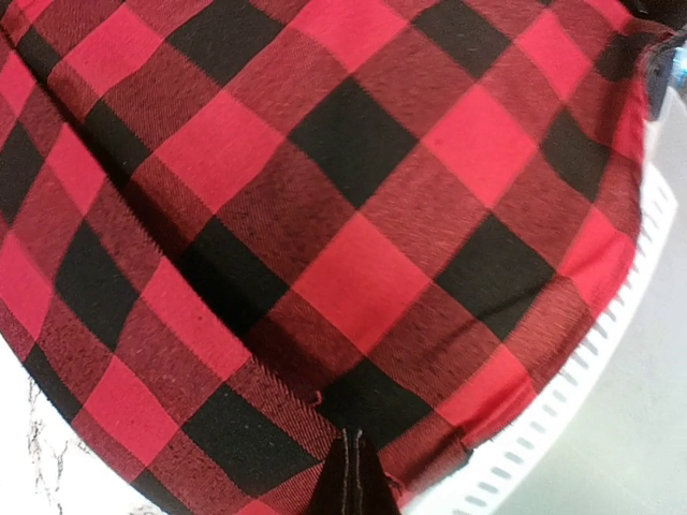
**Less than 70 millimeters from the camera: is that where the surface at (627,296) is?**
no

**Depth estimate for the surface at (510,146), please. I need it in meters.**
0.143 meters

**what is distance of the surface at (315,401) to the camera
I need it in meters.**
0.136 meters

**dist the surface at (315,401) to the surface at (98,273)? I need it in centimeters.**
9.8 centimeters

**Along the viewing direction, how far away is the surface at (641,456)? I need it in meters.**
0.173 meters

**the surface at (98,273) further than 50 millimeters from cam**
yes

